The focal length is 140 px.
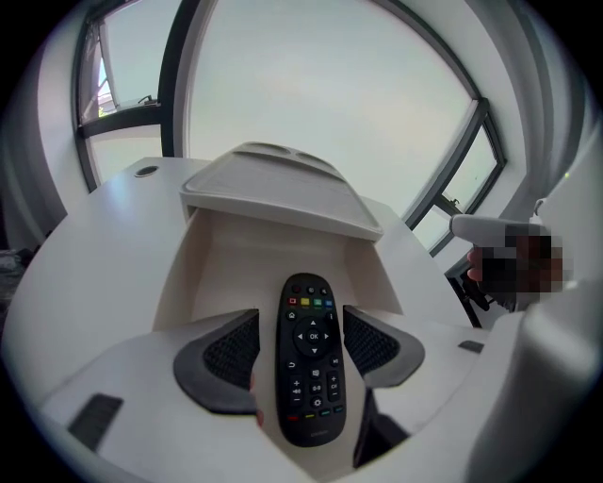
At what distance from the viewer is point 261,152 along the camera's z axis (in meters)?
0.200

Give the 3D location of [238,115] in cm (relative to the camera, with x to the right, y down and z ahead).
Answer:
(-29.2, -57.3, 49.0)

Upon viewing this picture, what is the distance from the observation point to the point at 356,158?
0.704 meters

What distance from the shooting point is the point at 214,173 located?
0.118 m

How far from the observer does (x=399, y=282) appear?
8.81 inches

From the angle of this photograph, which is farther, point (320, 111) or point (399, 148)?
point (399, 148)

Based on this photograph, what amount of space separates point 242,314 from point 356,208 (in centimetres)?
15.2

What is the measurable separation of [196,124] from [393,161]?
109.8 centimetres

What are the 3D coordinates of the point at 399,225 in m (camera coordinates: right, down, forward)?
(0.312, -0.049, 0.410)

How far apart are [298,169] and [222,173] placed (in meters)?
0.115

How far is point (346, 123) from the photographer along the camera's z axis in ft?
1.857

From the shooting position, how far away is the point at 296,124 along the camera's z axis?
0.559 metres

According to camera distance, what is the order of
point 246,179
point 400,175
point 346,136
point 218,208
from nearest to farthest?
point 218,208 < point 246,179 < point 346,136 < point 400,175

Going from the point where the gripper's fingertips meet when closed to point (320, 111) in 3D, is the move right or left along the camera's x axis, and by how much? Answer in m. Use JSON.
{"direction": "right", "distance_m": 0.075}

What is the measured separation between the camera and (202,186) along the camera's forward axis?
0.312ft

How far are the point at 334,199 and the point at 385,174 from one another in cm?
87.9

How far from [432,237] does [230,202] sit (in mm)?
1938

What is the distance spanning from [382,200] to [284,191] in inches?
40.17

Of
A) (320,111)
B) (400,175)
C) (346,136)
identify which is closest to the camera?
(320,111)

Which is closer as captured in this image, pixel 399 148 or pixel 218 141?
pixel 218 141

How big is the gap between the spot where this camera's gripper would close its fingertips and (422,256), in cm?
38.8

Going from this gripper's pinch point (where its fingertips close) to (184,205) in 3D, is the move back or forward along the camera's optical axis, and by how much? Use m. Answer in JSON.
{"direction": "back", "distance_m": 0.020}

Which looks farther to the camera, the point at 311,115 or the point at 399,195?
the point at 399,195

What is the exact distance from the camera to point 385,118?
54.4 centimetres

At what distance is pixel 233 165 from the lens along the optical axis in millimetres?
143

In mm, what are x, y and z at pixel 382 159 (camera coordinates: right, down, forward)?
(474, -482, 711)

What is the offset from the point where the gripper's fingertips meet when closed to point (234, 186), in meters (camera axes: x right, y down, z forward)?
(-0.066, -0.100, -0.001)
